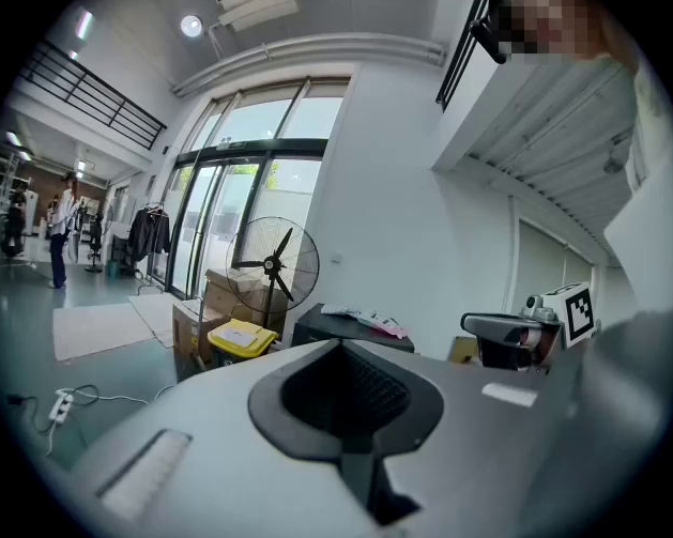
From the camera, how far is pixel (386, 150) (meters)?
1.41
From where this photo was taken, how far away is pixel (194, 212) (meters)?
2.04
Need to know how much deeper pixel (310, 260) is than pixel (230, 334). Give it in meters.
0.37
